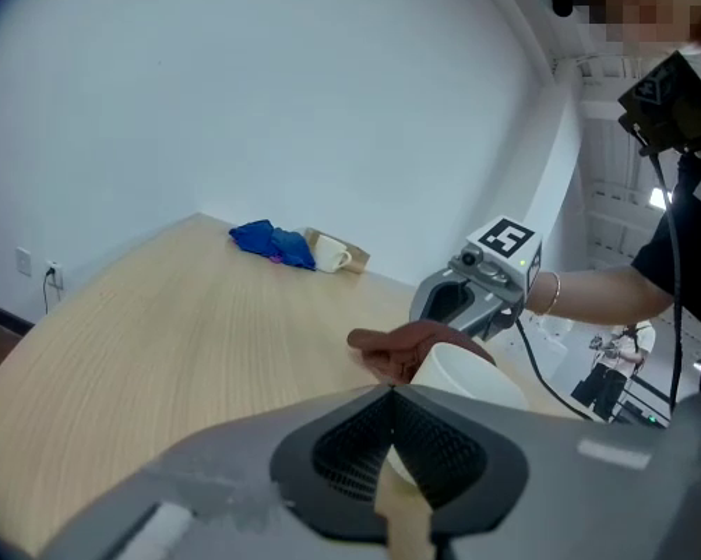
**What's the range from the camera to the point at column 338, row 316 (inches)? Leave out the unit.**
15.2

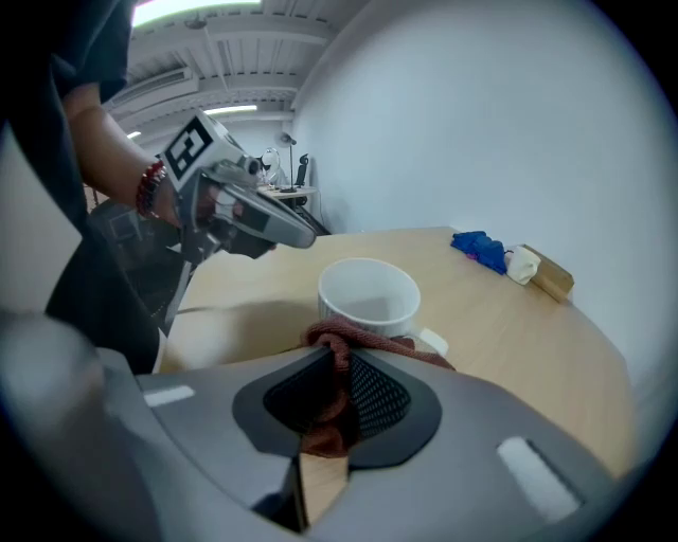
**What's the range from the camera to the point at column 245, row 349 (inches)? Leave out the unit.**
6.5

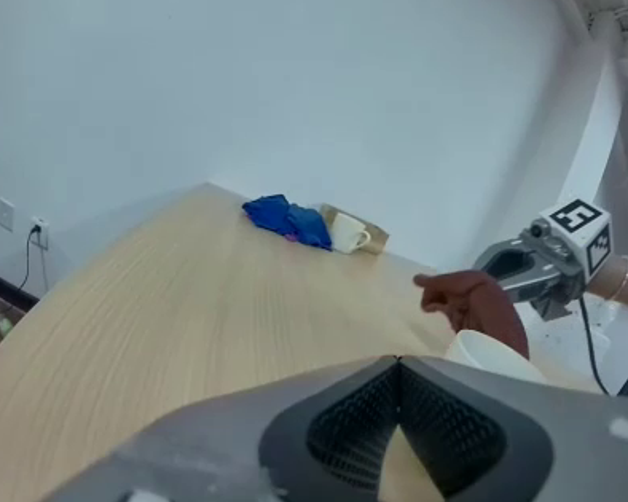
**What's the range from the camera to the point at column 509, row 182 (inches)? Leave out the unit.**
36.3

